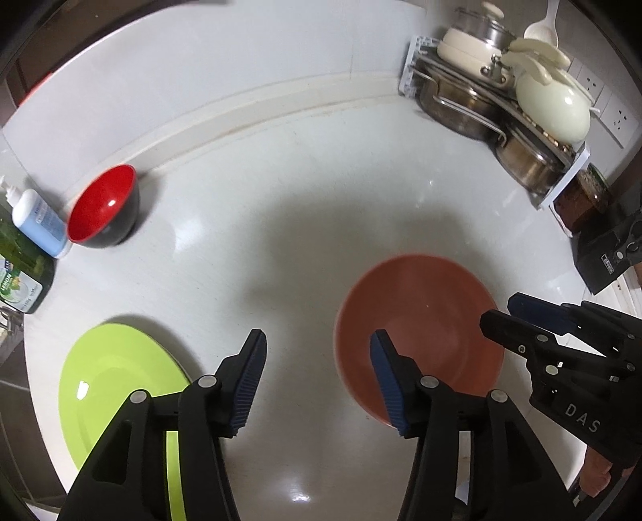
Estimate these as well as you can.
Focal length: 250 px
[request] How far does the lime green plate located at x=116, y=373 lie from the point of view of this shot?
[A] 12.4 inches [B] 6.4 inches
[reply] [B] 6.4 inches
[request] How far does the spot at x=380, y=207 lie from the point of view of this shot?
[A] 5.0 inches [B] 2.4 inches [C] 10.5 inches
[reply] [C] 10.5 inches
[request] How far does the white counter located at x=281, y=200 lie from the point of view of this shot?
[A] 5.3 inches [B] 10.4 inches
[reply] [B] 10.4 inches
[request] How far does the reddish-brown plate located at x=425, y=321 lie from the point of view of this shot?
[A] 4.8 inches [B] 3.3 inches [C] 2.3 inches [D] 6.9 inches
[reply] [D] 6.9 inches
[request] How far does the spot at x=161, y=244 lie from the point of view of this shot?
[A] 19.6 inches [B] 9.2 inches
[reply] [B] 9.2 inches
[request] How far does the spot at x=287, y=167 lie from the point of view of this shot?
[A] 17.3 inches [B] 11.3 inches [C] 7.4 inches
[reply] [B] 11.3 inches
